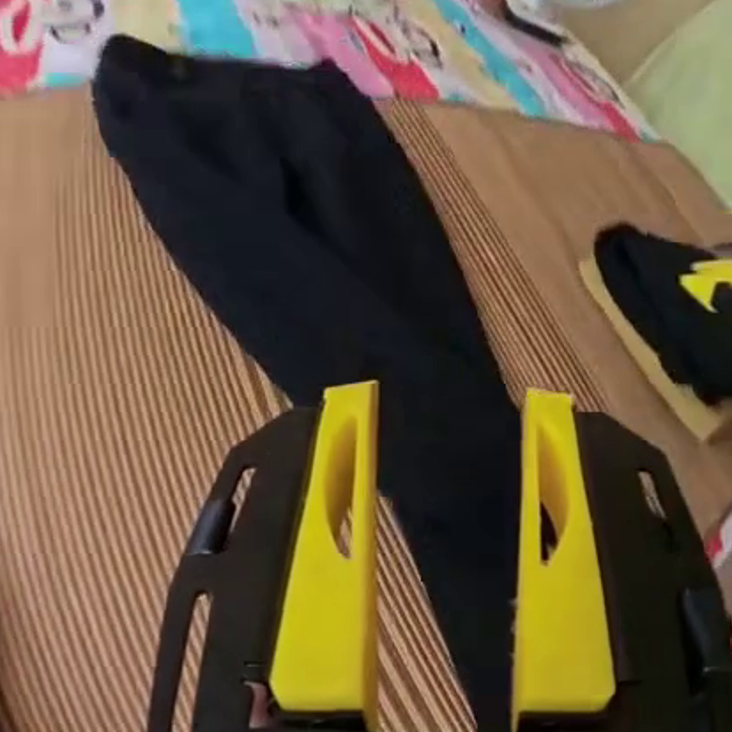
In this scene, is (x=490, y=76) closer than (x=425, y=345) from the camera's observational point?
No

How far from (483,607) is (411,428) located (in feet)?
0.60

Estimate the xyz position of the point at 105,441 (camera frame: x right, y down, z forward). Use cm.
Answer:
(-21.9, 5.8, 38.6)

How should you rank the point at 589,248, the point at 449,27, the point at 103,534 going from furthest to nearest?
the point at 449,27 → the point at 589,248 → the point at 103,534

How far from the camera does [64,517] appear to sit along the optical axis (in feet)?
1.14

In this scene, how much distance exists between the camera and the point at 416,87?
0.83 m

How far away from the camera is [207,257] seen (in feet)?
1.60

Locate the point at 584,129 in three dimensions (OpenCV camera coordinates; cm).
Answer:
(48.2, -55.9, 100.2)

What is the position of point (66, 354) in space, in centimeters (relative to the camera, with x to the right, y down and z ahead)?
(-27.0, -1.4, 40.8)

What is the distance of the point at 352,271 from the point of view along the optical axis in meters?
0.54

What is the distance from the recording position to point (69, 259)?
0.45m

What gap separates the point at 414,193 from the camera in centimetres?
63.9

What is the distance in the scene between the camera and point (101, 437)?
386mm

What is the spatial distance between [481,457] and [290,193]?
1.223ft

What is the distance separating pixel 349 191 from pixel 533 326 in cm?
29.1

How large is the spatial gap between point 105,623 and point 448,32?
1.26 m

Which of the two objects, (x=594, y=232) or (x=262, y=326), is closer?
(x=262, y=326)

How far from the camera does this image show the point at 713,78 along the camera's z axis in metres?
1.58

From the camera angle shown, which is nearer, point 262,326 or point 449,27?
point 262,326

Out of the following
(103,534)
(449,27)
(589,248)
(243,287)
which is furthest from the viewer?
(449,27)

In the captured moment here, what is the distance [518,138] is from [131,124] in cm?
67.1

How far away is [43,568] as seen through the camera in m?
0.32

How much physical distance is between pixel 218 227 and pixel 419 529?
1.194 feet
